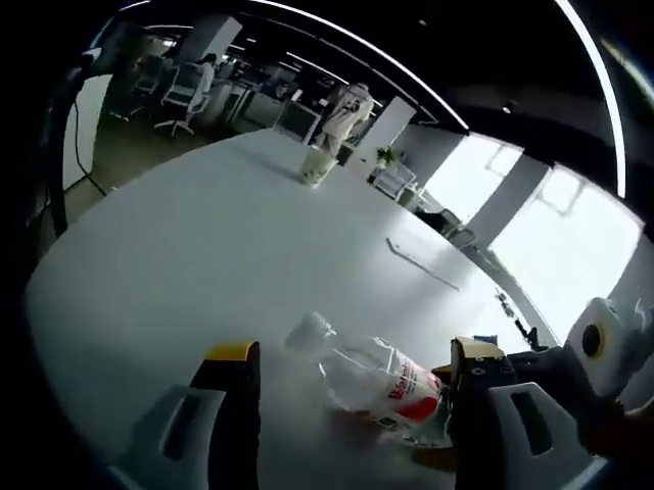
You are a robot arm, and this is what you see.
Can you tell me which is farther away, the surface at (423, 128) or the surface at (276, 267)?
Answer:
the surface at (423, 128)
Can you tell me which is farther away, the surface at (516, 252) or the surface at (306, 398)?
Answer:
the surface at (516, 252)
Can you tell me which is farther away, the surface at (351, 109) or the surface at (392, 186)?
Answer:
the surface at (392, 186)
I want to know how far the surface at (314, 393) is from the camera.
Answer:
~0.4 feet
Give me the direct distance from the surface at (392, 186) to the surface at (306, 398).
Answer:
~11.0 feet
